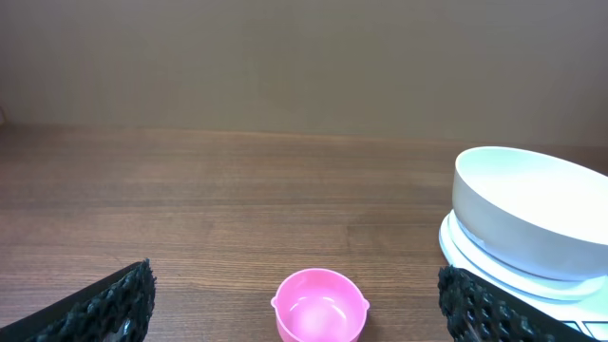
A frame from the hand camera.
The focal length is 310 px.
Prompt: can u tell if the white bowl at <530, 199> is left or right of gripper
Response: right

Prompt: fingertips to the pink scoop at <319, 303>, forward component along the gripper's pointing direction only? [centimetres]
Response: Approx. 12.7 cm.

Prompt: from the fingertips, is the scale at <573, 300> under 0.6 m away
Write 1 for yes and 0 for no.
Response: 1

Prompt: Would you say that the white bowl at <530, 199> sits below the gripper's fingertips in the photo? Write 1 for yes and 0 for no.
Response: 0.

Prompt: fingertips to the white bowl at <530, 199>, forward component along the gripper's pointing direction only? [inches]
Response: Approximately 9.6 in.

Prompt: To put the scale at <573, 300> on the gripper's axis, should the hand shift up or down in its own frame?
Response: Move down.

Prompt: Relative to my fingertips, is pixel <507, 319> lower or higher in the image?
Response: Pixel <507, 319> is lower in the image.

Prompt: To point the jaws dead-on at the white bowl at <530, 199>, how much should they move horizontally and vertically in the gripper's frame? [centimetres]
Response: Move 27.0 cm right and 11.7 cm down.

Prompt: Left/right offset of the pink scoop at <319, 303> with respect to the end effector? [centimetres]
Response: Something like 1.4 cm right.

